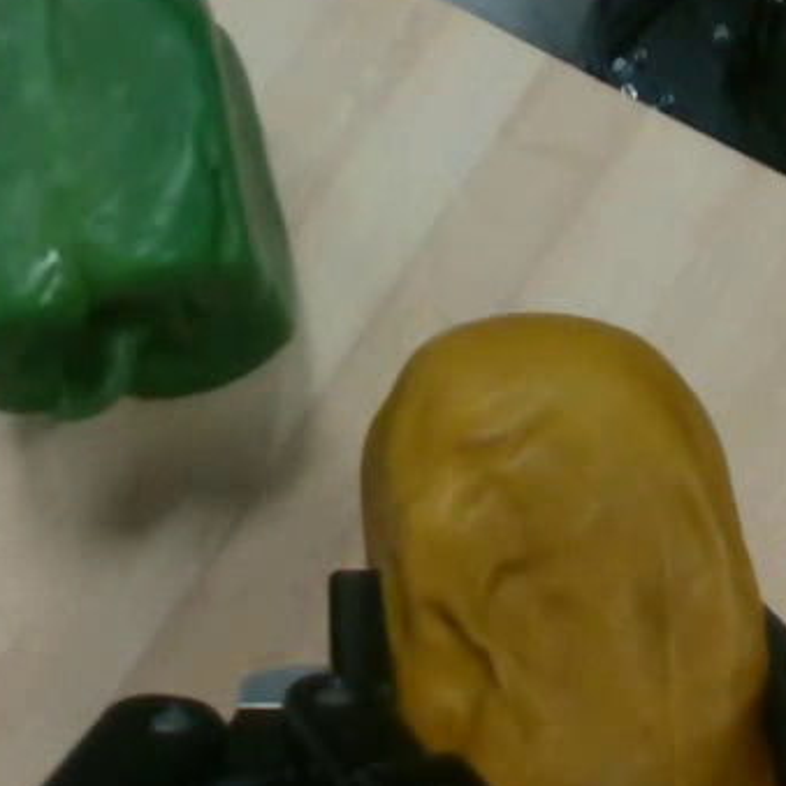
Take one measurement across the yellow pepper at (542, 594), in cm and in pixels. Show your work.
Real span ≈ 4.0 cm
Opposite edges: (389, 606), (752, 578)
Span in the image = √((752 − 389)² + (606 − 578)²) = 364 px
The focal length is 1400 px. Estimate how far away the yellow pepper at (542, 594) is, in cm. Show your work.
Depth = focal length × real span ÷ span in the image = 1400 × 4.0 ÷ 364 = 15.4 cm
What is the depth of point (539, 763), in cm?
14.5
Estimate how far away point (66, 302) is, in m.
0.240
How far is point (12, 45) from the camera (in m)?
0.254
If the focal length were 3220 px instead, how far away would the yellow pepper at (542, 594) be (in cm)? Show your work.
Depth = focal length × real span ÷ span in the image = 3220 × 4.0 ÷ 364 = 35.4 cm
